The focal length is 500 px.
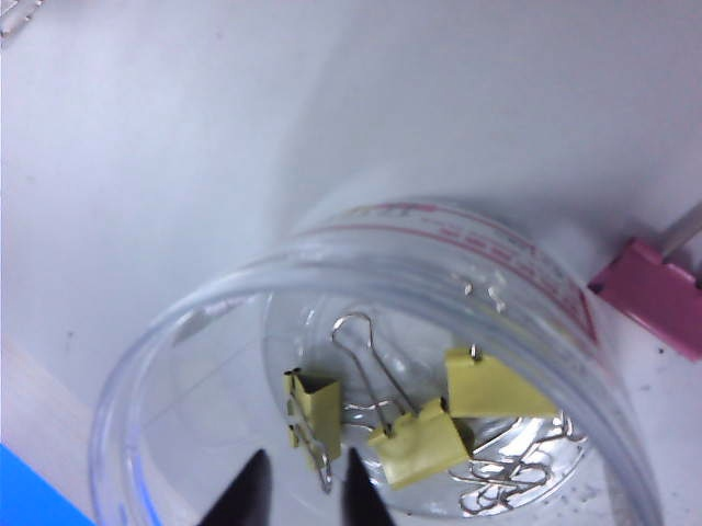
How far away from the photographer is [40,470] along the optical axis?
300 mm

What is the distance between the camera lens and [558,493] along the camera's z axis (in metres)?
0.141

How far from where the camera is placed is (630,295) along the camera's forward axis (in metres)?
0.113

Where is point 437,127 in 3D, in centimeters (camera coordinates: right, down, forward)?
(2.0, -3.3, 12.4)

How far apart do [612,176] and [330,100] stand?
0.233ft

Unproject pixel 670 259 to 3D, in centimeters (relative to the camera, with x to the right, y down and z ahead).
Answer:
(7.2, -0.1, 11.4)

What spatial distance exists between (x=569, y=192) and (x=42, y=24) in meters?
0.159

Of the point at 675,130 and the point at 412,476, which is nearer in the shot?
the point at 675,130

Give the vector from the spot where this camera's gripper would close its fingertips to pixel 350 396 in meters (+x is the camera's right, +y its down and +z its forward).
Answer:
(0.007, 0.004, 0.057)

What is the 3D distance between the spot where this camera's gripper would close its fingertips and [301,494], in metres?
0.087

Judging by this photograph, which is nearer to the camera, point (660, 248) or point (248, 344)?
point (660, 248)

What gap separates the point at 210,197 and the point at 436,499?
115 millimetres

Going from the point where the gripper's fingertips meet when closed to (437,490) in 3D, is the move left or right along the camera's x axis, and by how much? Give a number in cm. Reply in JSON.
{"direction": "right", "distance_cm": 3.3}

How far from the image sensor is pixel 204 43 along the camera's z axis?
0.137m

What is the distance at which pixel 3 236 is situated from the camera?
18.0 centimetres

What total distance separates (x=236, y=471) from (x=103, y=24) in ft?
0.490

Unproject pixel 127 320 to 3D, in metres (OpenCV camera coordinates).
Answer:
(-0.079, 0.020, 0.173)

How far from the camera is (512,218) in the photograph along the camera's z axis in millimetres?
123

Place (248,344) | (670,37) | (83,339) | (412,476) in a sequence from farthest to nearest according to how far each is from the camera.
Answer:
1. (83,339)
2. (248,344)
3. (412,476)
4. (670,37)

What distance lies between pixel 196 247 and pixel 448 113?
0.086m

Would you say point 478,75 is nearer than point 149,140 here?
Yes

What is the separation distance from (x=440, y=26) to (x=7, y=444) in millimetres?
343

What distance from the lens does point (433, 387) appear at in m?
0.143

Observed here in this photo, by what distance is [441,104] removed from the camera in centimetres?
12.2

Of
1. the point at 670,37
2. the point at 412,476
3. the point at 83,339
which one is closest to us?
the point at 670,37

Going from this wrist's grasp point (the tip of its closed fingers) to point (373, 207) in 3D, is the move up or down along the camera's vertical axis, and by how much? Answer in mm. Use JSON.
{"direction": "up", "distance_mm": 52}

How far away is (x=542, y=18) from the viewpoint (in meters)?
0.111
